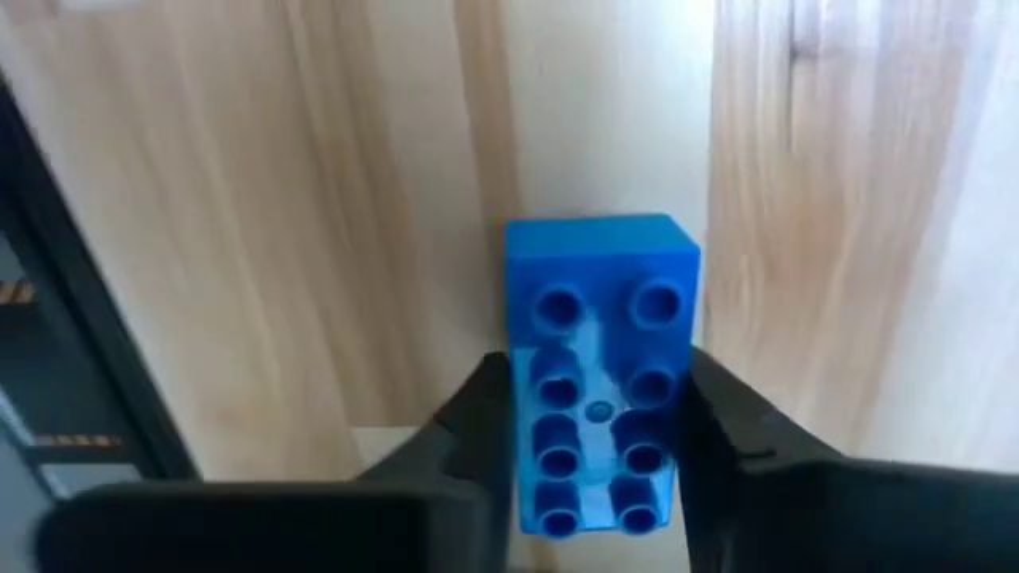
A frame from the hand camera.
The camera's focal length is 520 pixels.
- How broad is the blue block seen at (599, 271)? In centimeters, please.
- about 2.8cm
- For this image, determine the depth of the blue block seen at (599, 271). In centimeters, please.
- about 7.9cm
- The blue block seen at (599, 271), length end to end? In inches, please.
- about 2.3in
